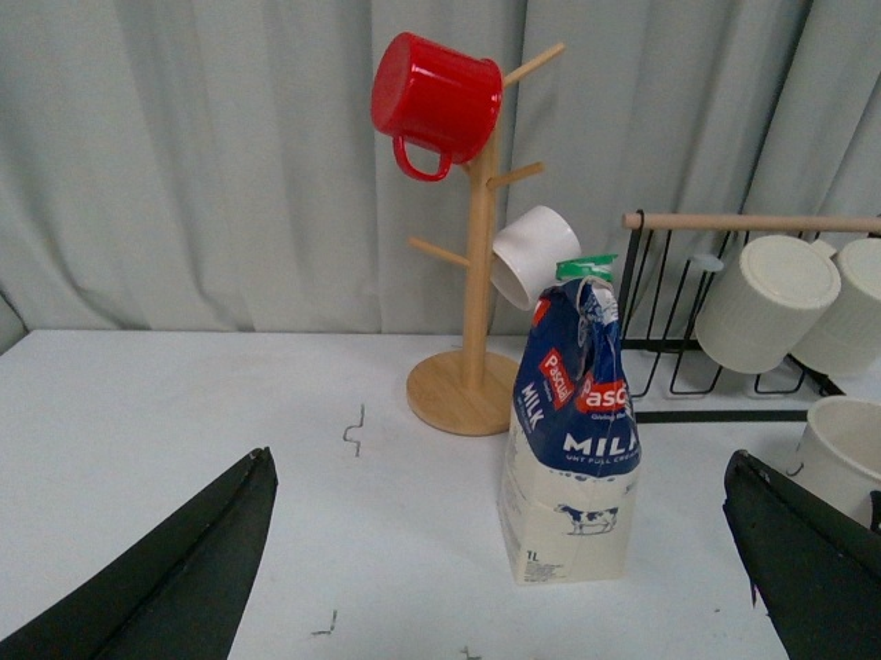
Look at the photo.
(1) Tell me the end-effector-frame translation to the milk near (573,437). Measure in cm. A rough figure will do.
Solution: 6cm right, 12cm down, 15cm forward
